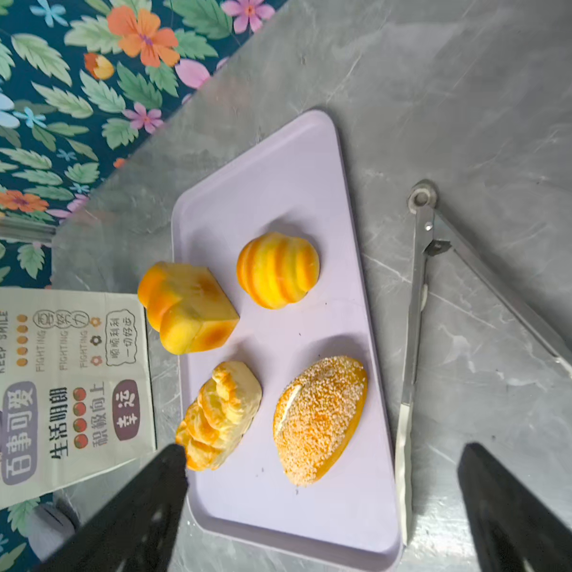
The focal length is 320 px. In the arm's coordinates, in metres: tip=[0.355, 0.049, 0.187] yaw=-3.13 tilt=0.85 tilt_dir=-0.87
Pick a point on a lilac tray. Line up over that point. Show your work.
Lilac tray: at (281, 187)
Where the gripper would land: (454, 386)
Gap right in the picture ≈ -0.163 m
Gap up in the picture ≈ 0.180 m
Picture right, in the arm's axes = (cos(yaw), sin(yaw)) = (cos(-3.13), sin(-3.13)) = (-1.000, -0.012)
Picture up, in the arm's axes = (-sin(yaw), cos(yaw)) = (0.012, -1.000)
Move = gap right · picture right + gap up · picture up = -0.163 · (-1.000, -0.012) + 0.180 · (0.012, -1.000) = (0.165, -0.178) m
Goal = tip + move = (0.355, 0.049) + (0.165, -0.178) = (0.520, -0.129) m
Distance to move = √(0.165² + (-0.178)²) = 0.243 m
Lined up before the move (within 0.02 m)? 0.243 ≥ 0.02, so no
